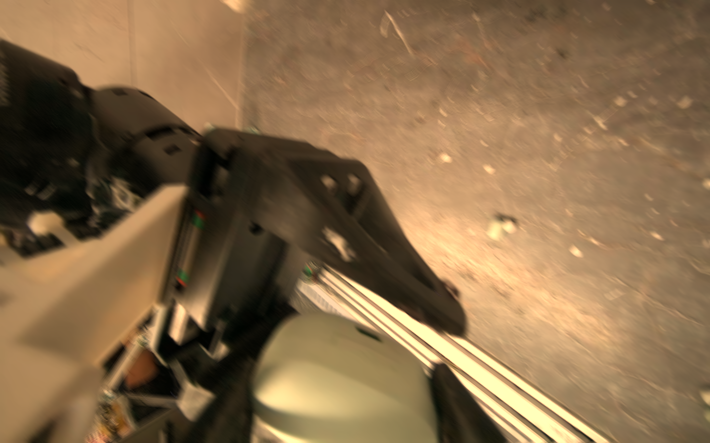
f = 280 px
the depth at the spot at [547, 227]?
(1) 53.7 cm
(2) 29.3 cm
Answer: 2
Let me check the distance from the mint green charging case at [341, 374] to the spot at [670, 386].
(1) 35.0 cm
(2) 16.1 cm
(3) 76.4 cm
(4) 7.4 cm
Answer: 1
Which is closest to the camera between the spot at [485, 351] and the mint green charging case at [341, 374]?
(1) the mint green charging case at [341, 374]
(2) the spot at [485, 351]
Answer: 1
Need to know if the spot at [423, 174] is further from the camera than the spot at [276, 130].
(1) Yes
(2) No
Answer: 2
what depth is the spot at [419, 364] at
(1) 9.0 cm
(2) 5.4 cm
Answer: 1
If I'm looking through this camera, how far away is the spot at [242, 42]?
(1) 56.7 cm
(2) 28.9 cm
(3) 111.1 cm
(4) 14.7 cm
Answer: 1
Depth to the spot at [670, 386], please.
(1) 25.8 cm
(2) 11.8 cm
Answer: 1
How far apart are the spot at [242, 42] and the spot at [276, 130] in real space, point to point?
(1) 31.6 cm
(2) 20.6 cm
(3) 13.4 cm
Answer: 2
